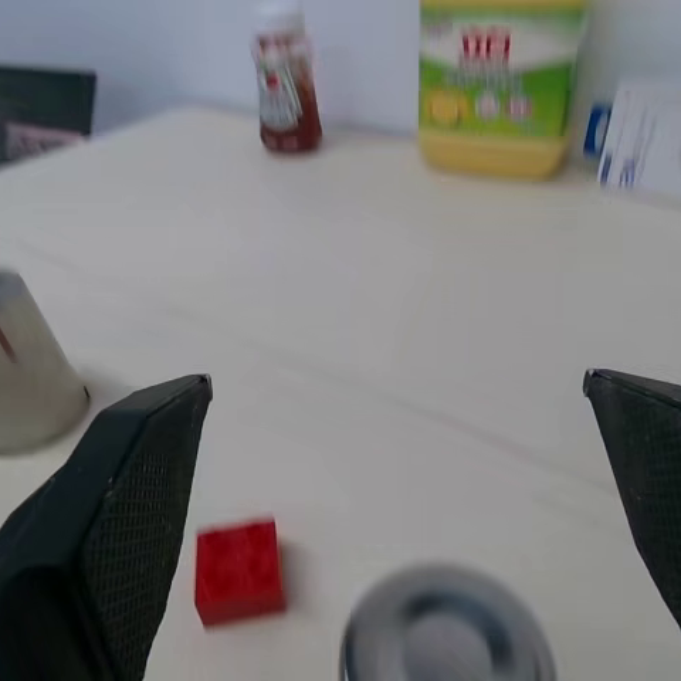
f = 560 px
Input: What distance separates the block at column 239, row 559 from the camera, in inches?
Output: It's 8 in away.
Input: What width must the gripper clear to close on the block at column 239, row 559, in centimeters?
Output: That'd be about 3 cm.
